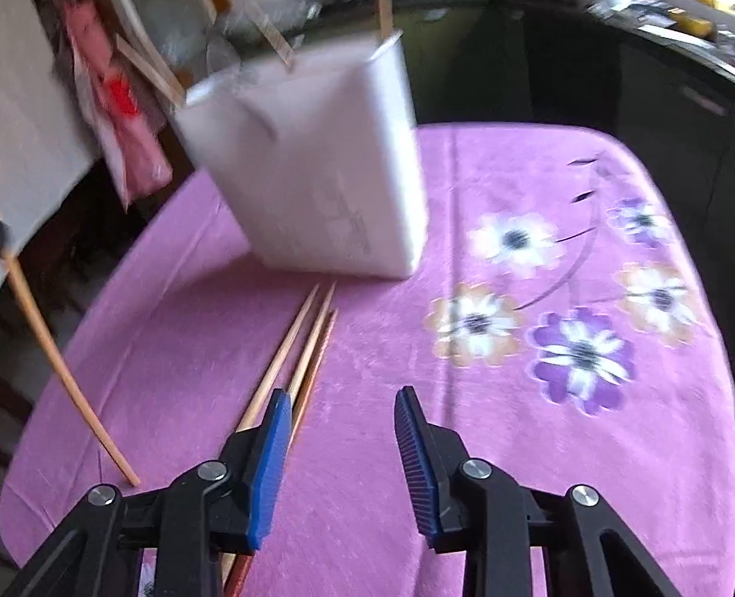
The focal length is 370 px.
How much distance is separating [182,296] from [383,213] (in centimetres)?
20.8

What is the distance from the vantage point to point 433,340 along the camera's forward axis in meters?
0.227

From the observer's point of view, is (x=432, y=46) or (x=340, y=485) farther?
(x=432, y=46)

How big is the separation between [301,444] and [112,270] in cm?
215.9

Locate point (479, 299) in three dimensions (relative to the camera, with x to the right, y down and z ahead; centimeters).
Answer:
(7.5, 0.0, 23.9)

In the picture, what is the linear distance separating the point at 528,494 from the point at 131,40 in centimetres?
135.3

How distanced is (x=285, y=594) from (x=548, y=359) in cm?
19.6

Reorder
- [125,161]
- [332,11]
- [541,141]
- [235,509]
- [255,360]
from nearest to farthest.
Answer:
1. [235,509]
2. [255,360]
3. [541,141]
4. [125,161]
5. [332,11]

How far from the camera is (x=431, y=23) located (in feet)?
4.233

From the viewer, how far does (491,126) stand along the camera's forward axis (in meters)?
0.398

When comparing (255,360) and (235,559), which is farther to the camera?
(255,360)

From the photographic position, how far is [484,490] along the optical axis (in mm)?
69

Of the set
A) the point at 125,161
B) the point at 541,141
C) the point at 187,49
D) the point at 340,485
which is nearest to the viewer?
the point at 340,485

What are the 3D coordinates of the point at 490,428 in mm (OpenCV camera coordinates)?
(67, 68, 183)

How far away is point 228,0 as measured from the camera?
4.812 feet

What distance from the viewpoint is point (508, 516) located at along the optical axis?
0.202 ft

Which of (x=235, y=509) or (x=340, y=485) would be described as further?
(x=340, y=485)

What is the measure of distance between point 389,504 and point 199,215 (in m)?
0.383

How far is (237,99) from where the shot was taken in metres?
0.175

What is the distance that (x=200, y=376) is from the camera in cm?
24.7

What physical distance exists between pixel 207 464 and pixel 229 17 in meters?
1.915

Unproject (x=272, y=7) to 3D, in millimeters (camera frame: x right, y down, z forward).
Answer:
(-412, -1378, 1305)

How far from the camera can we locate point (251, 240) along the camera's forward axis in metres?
0.282
